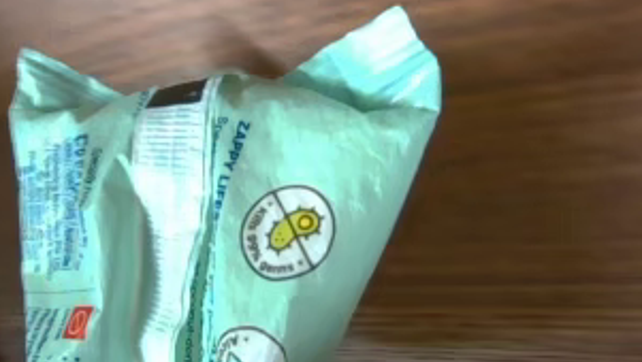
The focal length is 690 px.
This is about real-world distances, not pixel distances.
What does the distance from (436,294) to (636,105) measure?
0.177 ft

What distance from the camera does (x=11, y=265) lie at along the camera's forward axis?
0.648 feet

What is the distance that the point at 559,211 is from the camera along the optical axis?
137 mm

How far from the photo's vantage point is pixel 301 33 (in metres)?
0.145

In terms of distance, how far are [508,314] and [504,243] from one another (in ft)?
0.050

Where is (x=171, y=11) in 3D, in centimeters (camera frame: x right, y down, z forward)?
(-3.4, -3.9, 15.5)

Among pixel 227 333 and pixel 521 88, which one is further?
pixel 521 88

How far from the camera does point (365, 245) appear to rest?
95 millimetres

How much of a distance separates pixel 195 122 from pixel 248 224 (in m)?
0.019

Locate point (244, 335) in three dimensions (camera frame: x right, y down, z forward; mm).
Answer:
(-10, 19, 86)

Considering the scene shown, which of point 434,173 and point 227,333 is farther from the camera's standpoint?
point 434,173

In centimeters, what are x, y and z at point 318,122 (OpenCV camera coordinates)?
(-0.1, -0.8, 9.6)

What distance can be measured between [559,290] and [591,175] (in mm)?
24

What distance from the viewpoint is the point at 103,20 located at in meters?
0.162

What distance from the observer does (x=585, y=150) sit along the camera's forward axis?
0.433ft

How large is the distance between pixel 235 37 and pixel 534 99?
6.3cm

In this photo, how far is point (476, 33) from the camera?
13.3 centimetres

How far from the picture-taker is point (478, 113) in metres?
0.137

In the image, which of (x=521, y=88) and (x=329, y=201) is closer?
(x=329, y=201)

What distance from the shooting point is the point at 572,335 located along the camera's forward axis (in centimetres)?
14.2
